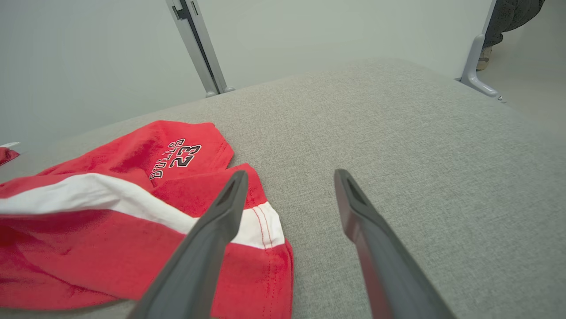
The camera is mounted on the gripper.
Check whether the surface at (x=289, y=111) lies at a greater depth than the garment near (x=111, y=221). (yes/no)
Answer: Yes
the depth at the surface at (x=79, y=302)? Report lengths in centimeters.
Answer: 16.0
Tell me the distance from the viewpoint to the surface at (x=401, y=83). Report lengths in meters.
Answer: 0.339
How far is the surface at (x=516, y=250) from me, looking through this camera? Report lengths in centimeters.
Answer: 14.7
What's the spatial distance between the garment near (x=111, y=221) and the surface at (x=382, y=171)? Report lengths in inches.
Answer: 9.6
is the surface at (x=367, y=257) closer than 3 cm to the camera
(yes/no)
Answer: No
